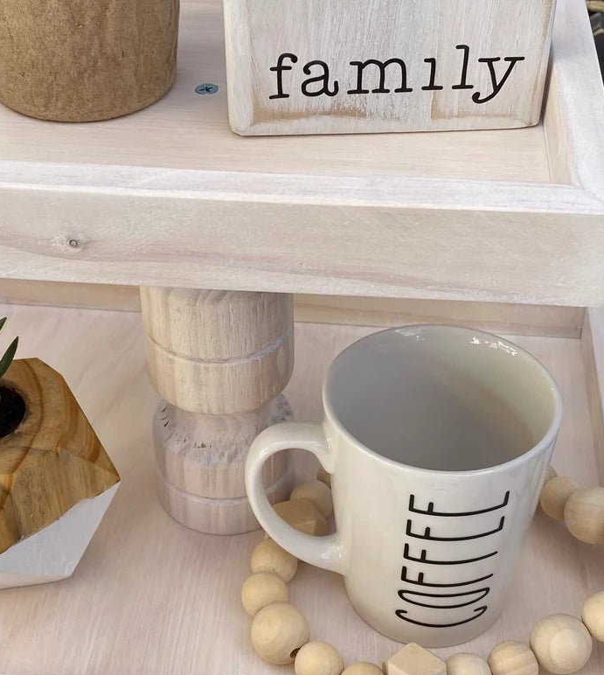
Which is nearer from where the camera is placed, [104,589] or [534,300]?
[534,300]

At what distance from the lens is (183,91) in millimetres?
555

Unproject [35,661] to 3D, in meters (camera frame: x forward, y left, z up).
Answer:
(0.56, 0.12, -0.15)

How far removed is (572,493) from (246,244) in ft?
0.81

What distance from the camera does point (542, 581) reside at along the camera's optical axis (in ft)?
2.02

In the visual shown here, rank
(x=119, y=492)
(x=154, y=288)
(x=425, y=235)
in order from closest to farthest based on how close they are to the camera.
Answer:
(x=425, y=235)
(x=154, y=288)
(x=119, y=492)

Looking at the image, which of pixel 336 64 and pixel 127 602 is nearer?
pixel 336 64

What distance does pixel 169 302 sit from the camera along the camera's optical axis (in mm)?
547

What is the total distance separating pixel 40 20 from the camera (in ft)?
1.60

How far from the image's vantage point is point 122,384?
73 cm

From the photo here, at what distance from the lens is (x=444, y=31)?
1.63 feet

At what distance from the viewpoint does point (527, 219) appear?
44 centimetres

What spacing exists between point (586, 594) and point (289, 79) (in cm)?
30

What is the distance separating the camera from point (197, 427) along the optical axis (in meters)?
0.61

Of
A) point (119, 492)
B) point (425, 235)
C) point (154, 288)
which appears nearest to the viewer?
point (425, 235)

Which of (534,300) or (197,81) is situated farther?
(197,81)

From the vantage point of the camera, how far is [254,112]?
0.51m

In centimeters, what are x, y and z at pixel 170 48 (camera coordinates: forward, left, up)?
(54, 6, 13)

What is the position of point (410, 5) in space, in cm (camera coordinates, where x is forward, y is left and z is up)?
(49, -5, 14)

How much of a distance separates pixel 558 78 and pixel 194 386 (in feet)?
0.73

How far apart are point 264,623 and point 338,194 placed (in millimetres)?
214

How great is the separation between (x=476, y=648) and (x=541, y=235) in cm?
23

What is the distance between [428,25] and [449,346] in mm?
158
